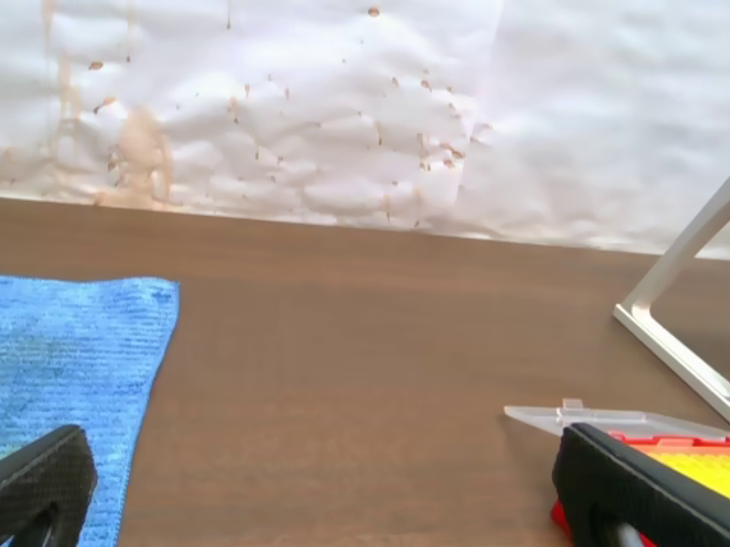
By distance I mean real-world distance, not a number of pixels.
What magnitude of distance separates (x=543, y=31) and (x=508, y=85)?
0.067m

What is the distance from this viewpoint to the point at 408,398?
37.6cm

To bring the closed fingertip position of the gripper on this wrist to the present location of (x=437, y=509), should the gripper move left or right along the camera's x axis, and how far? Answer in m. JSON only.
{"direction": "right", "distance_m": 0.052}

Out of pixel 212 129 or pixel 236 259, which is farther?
pixel 212 129

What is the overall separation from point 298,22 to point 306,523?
48.6 cm

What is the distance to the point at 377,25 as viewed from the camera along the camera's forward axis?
21.42 inches

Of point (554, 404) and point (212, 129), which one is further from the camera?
point (212, 129)

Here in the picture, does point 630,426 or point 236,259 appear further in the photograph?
point 236,259

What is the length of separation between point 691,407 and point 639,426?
7.7 centimetres

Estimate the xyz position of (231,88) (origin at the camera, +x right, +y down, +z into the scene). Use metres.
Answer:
(-0.150, -0.208, 0.543)

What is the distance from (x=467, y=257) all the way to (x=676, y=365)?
24.0cm

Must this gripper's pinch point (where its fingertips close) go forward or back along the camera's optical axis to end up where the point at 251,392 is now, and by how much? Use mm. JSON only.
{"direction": "forward", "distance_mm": 250}

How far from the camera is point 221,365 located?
0.364m

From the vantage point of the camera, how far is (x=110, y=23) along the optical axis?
1.604 feet

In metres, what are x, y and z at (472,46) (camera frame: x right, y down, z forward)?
(0.120, -0.258, 0.575)

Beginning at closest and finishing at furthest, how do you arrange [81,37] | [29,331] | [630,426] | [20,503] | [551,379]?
1. [20,503]
2. [29,331]
3. [630,426]
4. [551,379]
5. [81,37]

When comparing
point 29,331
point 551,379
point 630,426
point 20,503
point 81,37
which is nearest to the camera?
point 20,503

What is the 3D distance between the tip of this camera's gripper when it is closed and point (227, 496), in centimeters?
20.9

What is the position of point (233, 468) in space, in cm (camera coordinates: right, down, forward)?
(-7.9, 11.7, 28.8)

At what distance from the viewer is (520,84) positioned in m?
0.608

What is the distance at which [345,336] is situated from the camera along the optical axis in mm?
430

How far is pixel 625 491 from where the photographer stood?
0.249 ft

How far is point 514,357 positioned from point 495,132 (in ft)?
1.003

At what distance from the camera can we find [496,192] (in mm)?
665

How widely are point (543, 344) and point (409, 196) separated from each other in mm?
256

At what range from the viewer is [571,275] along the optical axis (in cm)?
63.5

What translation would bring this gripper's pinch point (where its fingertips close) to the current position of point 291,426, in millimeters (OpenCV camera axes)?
(-40, 66, 231)
